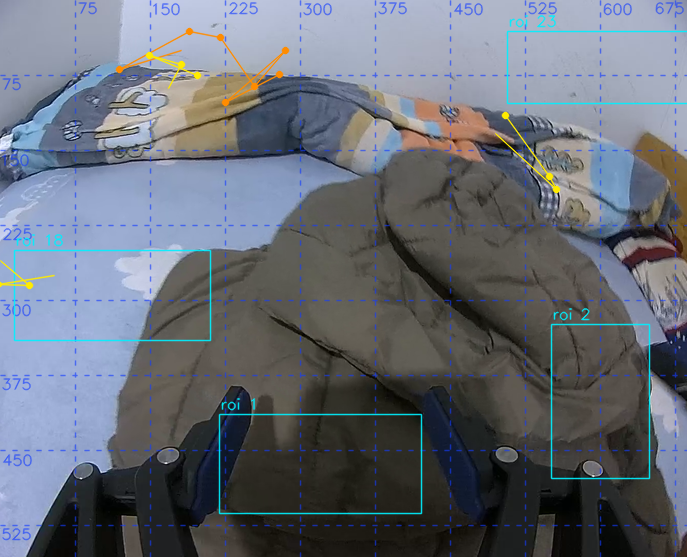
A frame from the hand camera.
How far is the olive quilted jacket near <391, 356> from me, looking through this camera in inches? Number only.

5.9

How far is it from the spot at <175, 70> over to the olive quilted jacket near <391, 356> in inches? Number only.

34.5

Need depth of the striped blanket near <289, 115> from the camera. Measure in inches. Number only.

18.5

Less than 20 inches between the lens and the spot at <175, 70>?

No.

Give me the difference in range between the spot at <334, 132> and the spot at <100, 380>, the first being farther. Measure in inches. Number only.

11.6

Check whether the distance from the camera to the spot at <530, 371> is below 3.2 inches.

No.

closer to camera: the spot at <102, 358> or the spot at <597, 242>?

spot at <102, 358>

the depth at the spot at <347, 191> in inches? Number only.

9.7

